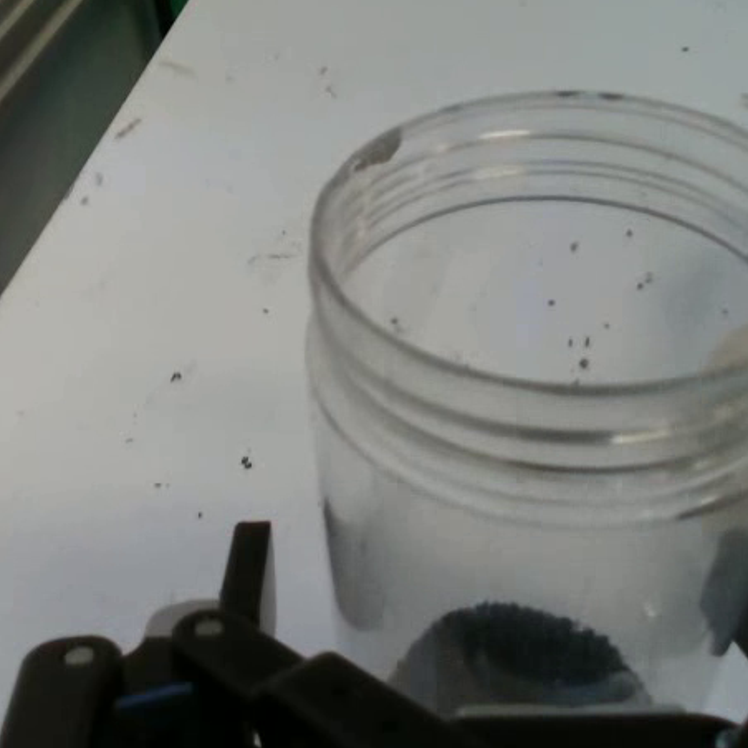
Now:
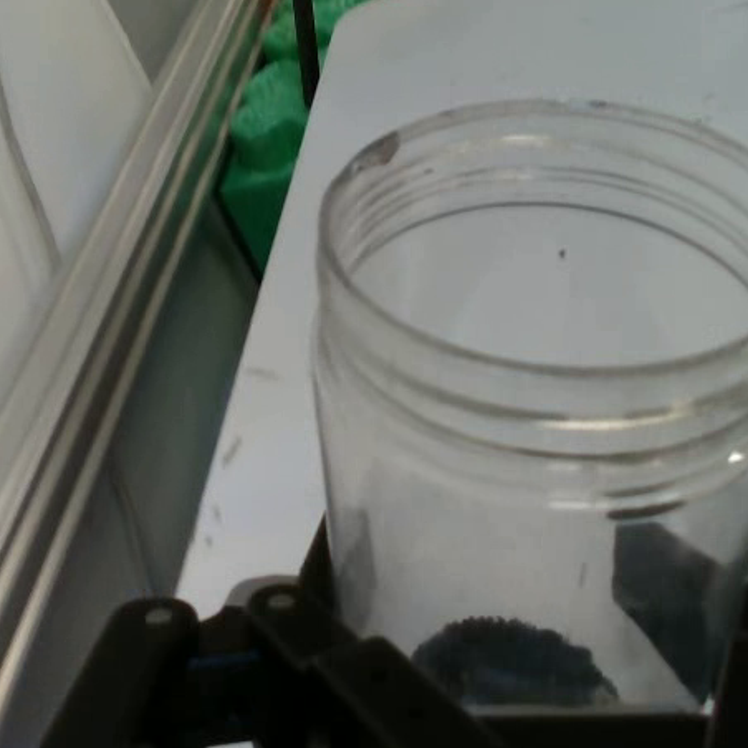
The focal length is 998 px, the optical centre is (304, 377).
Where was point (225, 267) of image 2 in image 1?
[139, 34]
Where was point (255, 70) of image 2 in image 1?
out of view
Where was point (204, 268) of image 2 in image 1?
[117, 24]
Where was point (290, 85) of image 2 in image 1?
out of view
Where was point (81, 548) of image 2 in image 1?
out of view
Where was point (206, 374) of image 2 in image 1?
[93, 134]
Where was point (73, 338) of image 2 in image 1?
out of view
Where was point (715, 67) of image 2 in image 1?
out of view
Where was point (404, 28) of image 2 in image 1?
out of view
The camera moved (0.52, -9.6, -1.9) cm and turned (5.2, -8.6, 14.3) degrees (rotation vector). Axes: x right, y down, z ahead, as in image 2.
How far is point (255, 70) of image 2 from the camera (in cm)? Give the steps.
Same point in image 1: out of view, so can't triangulate
Depth by eye ≈ 98.6 cm
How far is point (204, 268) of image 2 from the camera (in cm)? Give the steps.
Same point in image 1: (117, 24)
Lens distortion: small
Without the rotation = (117, 24) rotated by (-5.2, 8.6, -14.3) degrees = (204, 165)
Shift in y = 165 − 268 = -103 px
Pixels from centre = 165 − 377 = -212 px
Depth = (focal length × move down − pixels from centre × move ahead) ÷ shift = (998 × (-9.6) − (-212) × (-1.9)) ÷ (-103) = (-9580.8 − 402.8) ÷ (-103) = -9983.6 ÷ (-103) = 96.9 cm
